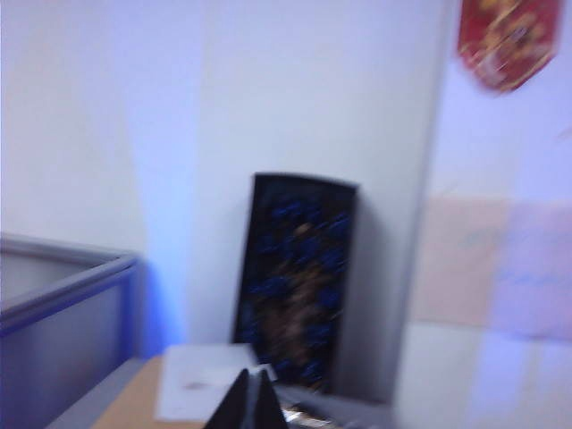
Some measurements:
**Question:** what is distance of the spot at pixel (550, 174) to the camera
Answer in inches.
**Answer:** Roughly 24.2 in

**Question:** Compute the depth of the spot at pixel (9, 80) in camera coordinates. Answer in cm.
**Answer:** Roughly 100.1 cm

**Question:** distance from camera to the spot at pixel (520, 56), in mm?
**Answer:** Roughly 611 mm

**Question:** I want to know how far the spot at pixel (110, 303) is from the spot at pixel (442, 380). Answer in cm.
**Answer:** Roughly 67.1 cm

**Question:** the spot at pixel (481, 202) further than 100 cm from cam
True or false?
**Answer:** False

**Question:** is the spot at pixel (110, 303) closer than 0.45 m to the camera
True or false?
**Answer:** False

